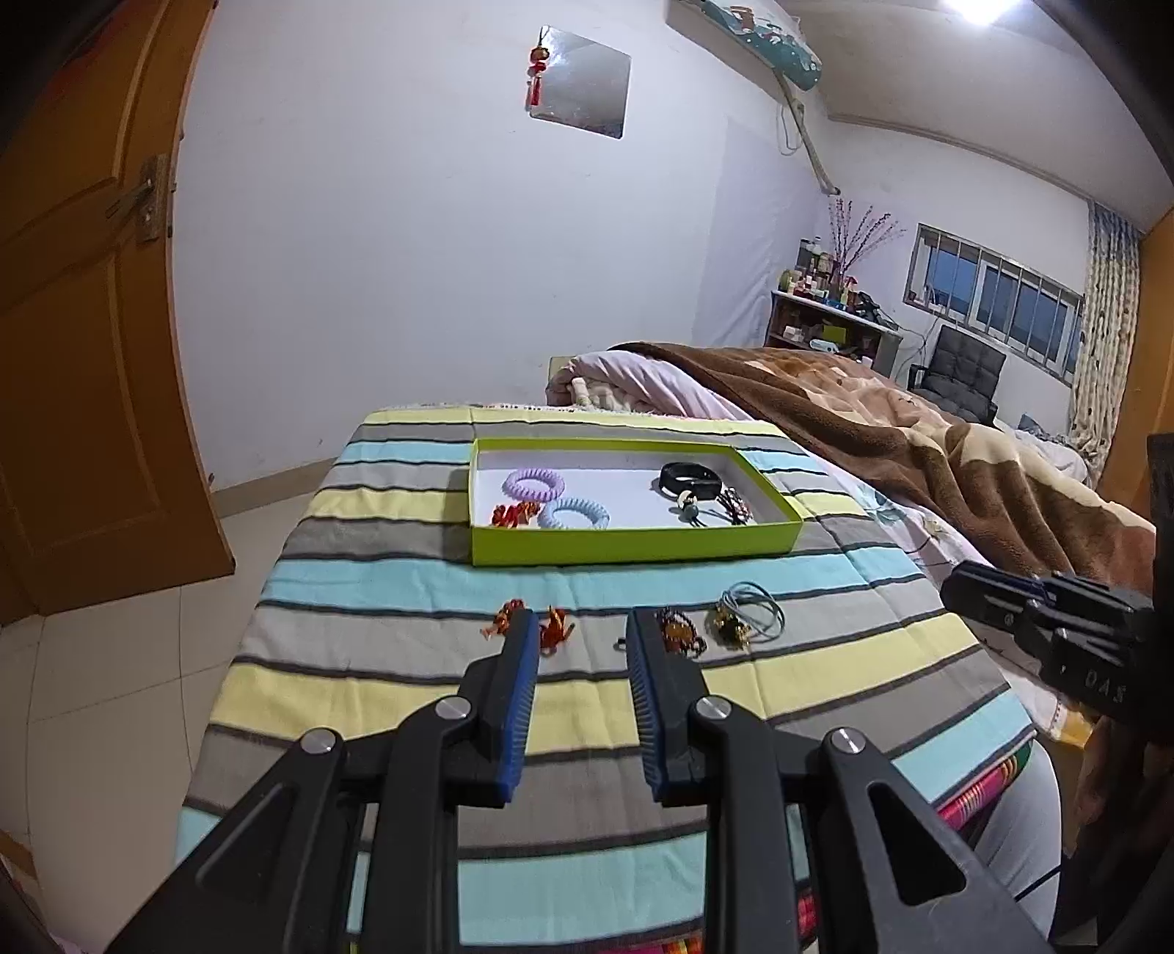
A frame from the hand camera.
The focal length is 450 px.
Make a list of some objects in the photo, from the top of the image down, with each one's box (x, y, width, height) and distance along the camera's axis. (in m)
1. green and white box: [468, 438, 335, 128]; 0.390 m
2. black wristband: [658, 462, 65, 38]; 0.468 m
3. purple coil hair tie: [503, 467, 62, 36]; 0.405 m
4. light blue coil hair tie: [537, 498, 73, 31]; 0.381 m

